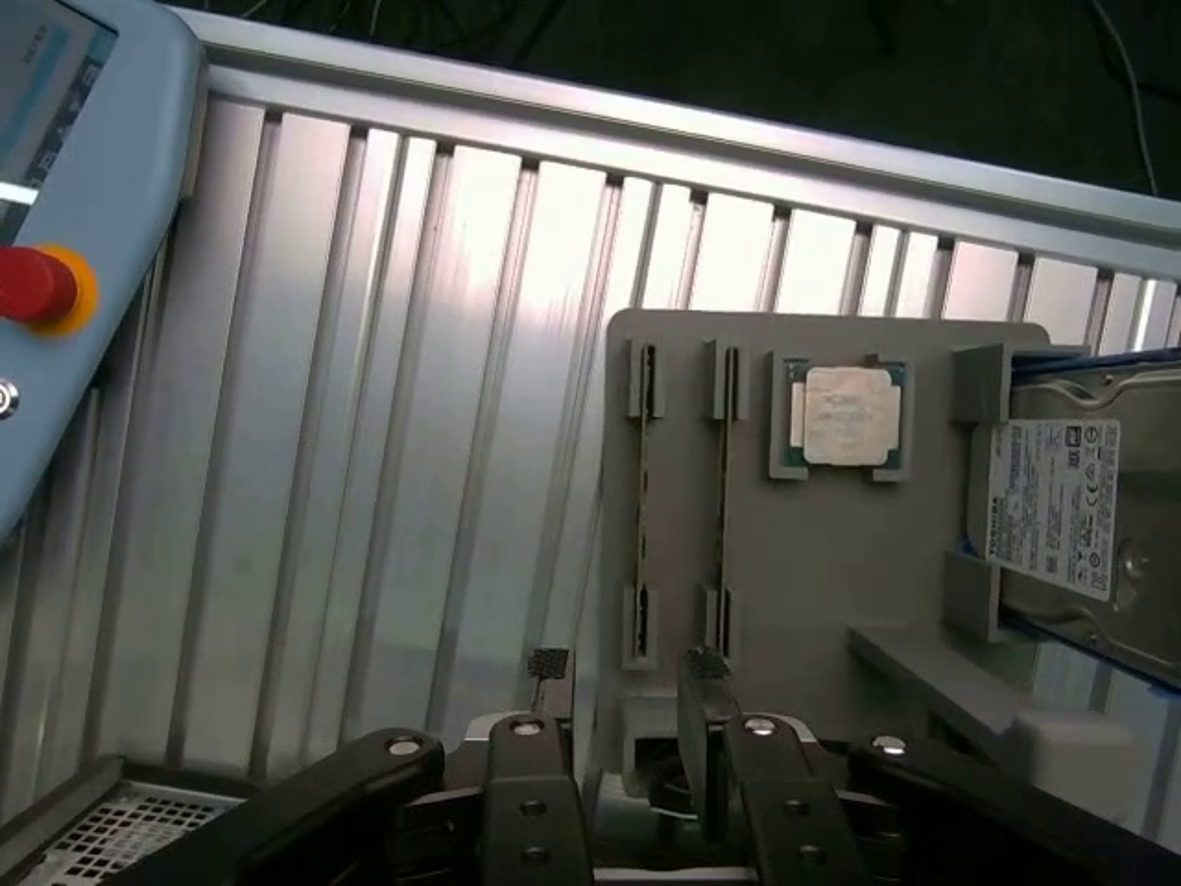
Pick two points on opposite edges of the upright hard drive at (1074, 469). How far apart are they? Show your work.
Actual size ≈ 10.5 cm
Edges: (1074, 359), (1074, 643)
Size in the image = 643 - 359 = 284 px
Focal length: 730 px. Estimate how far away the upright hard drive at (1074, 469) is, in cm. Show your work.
Distance from the camera = focal length · actual size / size in the image = 730 · 10.5 / 284 = 27.0 cm
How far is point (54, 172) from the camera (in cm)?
29.3
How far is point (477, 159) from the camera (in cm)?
33.5
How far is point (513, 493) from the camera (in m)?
0.339
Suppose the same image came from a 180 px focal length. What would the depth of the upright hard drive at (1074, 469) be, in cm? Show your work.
Distance from the camera = focal length · actual size / size in the image = 180 · 10.5 / 284 = 6.7 cm
